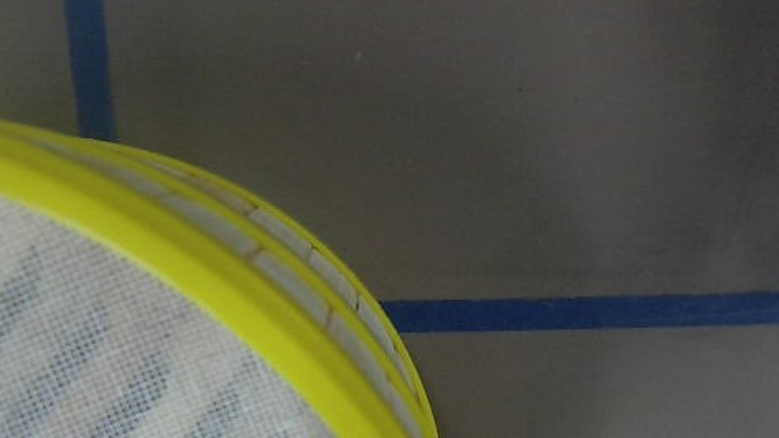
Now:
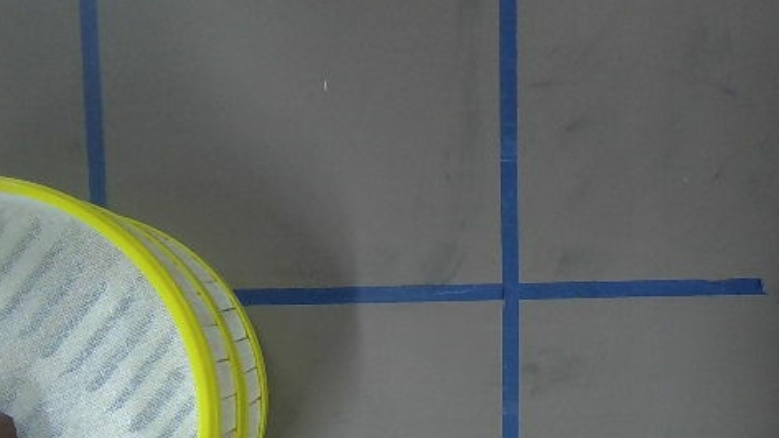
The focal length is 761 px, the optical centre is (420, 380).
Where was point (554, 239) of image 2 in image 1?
out of view
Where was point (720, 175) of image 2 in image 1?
out of view
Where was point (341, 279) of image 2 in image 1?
[598, 282]
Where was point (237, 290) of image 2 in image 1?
[389, 304]
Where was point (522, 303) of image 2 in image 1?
out of view
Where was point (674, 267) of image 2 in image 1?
out of view
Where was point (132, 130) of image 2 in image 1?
out of view
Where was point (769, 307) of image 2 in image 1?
out of view
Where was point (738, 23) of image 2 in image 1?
out of view
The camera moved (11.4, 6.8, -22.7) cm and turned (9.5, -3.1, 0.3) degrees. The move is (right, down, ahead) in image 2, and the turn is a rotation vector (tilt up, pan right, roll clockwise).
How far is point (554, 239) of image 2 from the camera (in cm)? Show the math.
Match in image 1: out of view, so can't triangulate
Depth ≈ 45.6 cm
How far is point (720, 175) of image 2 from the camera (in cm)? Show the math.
Match in image 1: out of view, so can't triangulate
Depth ≈ 45.3 cm
